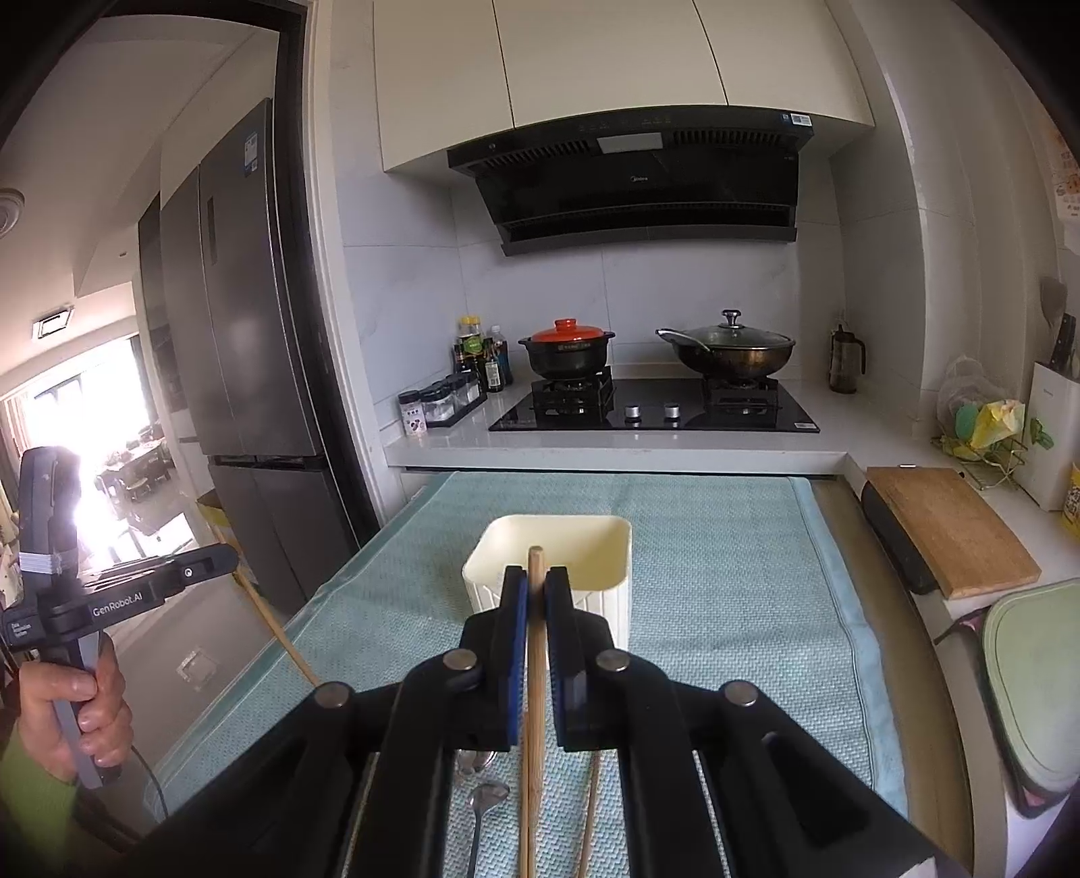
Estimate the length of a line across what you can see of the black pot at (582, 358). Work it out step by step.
Real size ≈ 19.8 cm
Edge pixels: (529, 360), (607, 354)
Size in pixels = √((607 - 529)² + (360 - 354)²) = 78 px
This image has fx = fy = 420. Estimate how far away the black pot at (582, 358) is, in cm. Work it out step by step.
Distance = focal length · real size / size in pixels = 420 · 19.8 / 78 = 106.6 cm
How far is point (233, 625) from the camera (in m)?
1.610
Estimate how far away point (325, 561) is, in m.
1.190
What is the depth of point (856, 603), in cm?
39.0
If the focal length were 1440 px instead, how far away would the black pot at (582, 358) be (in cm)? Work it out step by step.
Distance = focal length · real size / size in pixels = 1440 · 19.8 / 78 = 365.5 cm
